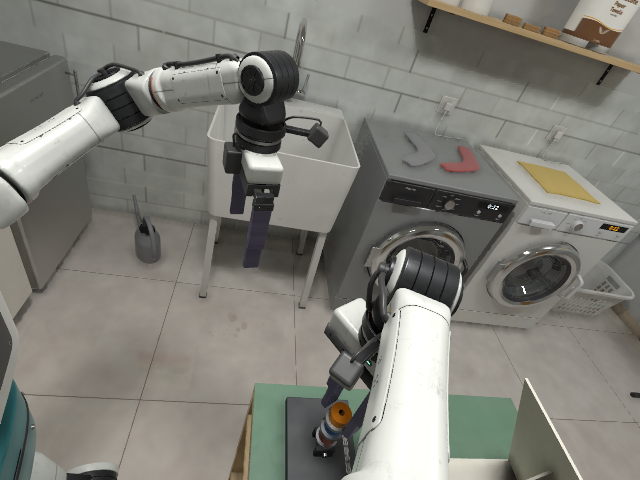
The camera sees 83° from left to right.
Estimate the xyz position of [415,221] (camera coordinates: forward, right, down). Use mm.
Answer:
(1564, 412, -80)

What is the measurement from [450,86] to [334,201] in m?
0.894

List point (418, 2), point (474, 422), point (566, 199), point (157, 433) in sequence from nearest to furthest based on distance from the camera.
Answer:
1. point (474, 422)
2. point (157, 433)
3. point (418, 2)
4. point (566, 199)

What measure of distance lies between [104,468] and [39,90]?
128.4cm

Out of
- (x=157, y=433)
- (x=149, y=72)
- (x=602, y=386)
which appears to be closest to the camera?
(x=149, y=72)

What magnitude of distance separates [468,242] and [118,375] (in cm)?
157.1

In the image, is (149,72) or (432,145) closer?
(149,72)

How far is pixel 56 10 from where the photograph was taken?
1.456 m

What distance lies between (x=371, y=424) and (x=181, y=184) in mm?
2001

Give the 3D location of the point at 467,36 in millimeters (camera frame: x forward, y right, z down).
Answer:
(1632, 664, -915)

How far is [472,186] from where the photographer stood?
1513 millimetres

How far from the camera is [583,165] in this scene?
6.971ft

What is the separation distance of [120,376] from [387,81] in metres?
1.718

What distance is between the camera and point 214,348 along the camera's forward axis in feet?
5.220

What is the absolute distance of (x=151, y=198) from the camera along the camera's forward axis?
204.8 cm

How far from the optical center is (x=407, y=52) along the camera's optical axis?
165.6 centimetres

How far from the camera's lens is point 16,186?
0.466 m

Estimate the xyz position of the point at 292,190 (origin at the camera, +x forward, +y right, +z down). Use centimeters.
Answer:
(139.1, -10.5, -19.0)

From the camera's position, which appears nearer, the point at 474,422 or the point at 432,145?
the point at 474,422

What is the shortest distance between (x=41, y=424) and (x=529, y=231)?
206.8 centimetres

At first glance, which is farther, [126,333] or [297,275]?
[297,275]

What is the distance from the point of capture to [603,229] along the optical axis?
1.702 meters

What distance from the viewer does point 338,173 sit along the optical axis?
4.431 feet
